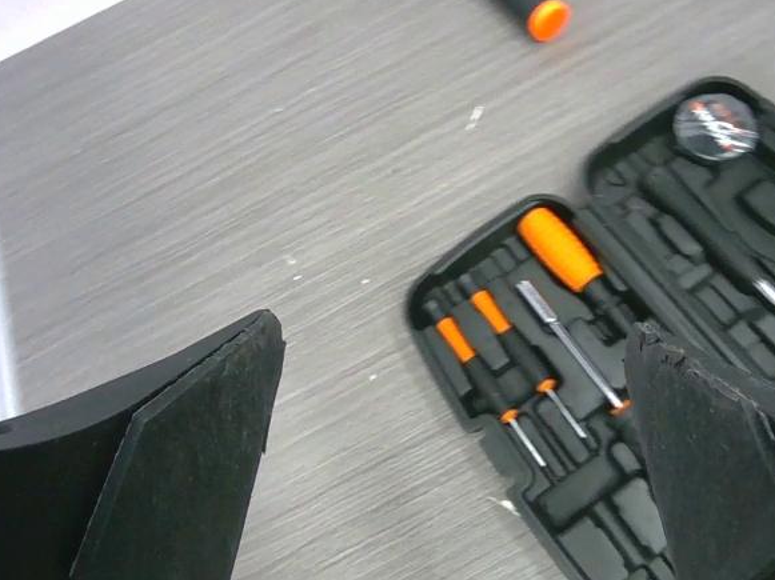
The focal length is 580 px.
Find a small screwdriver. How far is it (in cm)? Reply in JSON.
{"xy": [478, 374], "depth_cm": 37.3}
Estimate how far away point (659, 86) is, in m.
0.45
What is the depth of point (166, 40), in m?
0.56
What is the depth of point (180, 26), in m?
0.56
